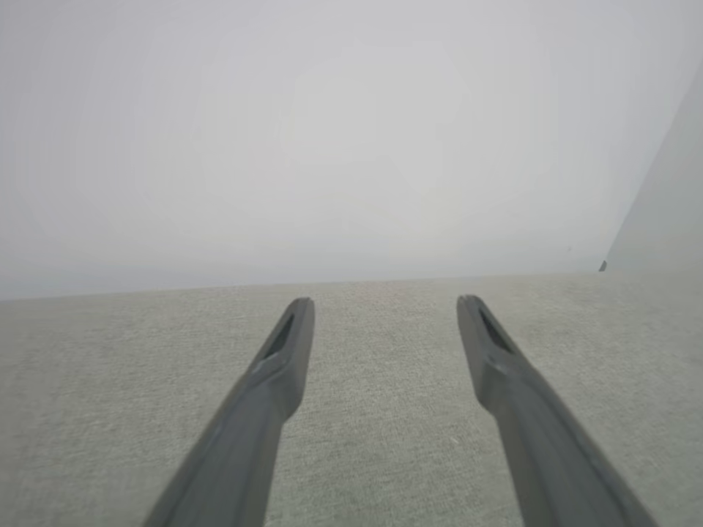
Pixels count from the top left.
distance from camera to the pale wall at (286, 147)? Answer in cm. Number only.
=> 40.7
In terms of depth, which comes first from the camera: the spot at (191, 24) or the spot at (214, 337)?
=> spot at (214, 337)
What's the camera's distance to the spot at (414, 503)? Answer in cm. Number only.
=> 16.6
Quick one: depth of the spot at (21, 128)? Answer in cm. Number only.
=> 33.8
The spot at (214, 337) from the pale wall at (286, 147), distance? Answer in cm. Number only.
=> 23.5
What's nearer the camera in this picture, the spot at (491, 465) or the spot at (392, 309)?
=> spot at (491, 465)
